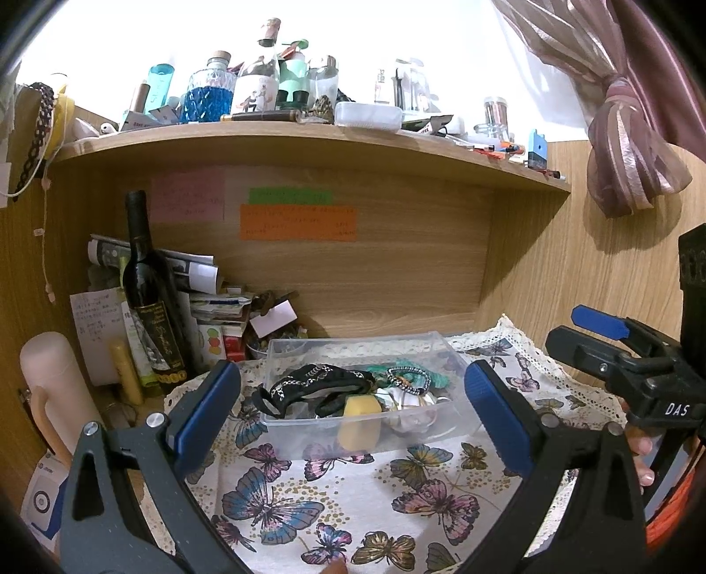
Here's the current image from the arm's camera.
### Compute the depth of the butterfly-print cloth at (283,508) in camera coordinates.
About 18 centimeters from the camera.

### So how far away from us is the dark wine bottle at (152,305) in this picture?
Estimated at 24 centimeters.

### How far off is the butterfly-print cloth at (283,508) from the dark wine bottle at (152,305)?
It's about 25 centimeters.

